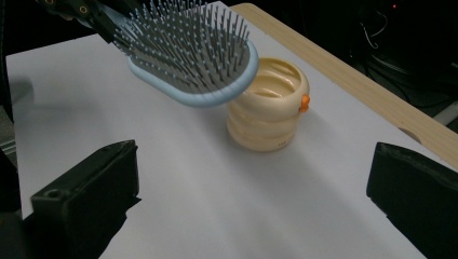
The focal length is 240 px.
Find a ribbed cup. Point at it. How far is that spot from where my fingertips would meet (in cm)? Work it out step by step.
Where the fingertips would meet: at (247, 147), depth ≈ 11.2 cm
Ribbed cup: at (267, 105), depth ≈ 26.3 cm
Ahead = object depth - fingertip depth = 26.3 - 11.2 = 15.1 cm
Right of the fingertips ≈ 3.5 cm
Down from the fingertips ≈ -3.7 cm
Distance = √(ahead² + right² + down²) = √(15.1² + 3.5² + (-3.7)²) = 15.9 cm
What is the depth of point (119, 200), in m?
0.074
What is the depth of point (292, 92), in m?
0.327
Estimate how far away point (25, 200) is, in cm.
28.9
